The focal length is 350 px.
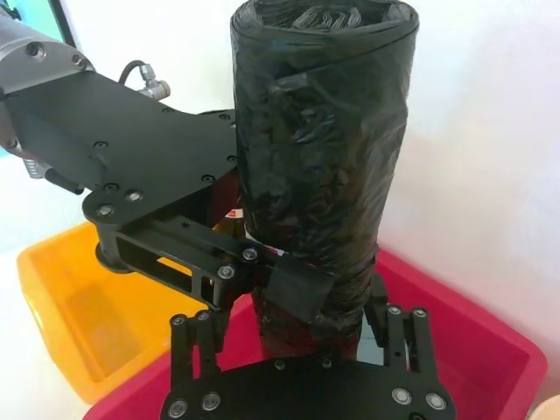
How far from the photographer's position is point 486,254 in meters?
0.234

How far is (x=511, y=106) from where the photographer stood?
18.4 cm

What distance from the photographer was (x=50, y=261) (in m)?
0.319

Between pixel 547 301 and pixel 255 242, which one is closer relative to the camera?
pixel 255 242

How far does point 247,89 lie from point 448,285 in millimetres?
249

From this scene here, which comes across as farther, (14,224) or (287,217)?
(14,224)

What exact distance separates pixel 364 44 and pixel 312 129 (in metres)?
0.021

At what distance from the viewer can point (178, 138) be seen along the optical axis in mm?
135

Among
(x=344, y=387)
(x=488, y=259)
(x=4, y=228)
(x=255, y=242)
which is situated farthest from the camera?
(x=4, y=228)

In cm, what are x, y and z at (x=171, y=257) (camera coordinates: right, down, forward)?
(-3.3, 1.4, 10.2)

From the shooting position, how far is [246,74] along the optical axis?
3.14 inches

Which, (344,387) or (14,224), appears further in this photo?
(14,224)

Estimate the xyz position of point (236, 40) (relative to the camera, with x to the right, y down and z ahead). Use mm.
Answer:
(-10, -38, 77)

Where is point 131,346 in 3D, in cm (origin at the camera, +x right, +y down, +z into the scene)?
(-13.4, 12.3, 30.6)

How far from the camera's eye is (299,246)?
0.359 feet

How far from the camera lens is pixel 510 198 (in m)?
0.205

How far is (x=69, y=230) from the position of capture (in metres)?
0.327

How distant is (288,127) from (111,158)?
72 mm

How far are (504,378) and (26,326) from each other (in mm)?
402

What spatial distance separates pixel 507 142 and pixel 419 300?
133 mm

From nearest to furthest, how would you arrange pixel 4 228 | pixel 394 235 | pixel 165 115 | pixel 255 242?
pixel 255 242
pixel 165 115
pixel 394 235
pixel 4 228

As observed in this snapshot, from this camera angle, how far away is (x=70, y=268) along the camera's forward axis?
0.337 meters
